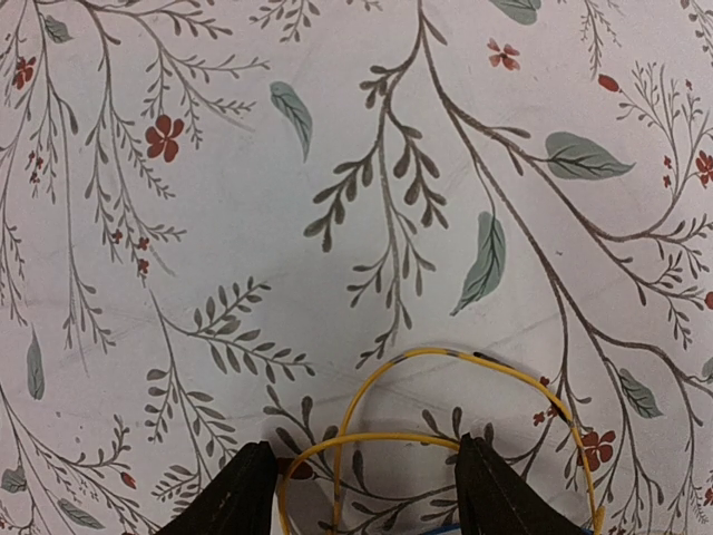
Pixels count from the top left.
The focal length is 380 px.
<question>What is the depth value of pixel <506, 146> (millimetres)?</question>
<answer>Approximately 95 mm.</answer>
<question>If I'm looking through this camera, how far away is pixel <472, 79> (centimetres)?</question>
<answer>Somewhere near 9.5 cm.</answer>
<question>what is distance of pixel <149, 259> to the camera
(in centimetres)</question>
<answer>It's roughly 9.7 cm from the lens.</answer>
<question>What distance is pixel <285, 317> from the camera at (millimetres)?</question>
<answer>Depth: 96 mm.</answer>
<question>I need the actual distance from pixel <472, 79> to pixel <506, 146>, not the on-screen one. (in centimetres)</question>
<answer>It comes to 2.1 cm.</answer>
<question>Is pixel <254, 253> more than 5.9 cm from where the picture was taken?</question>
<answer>Yes.</answer>
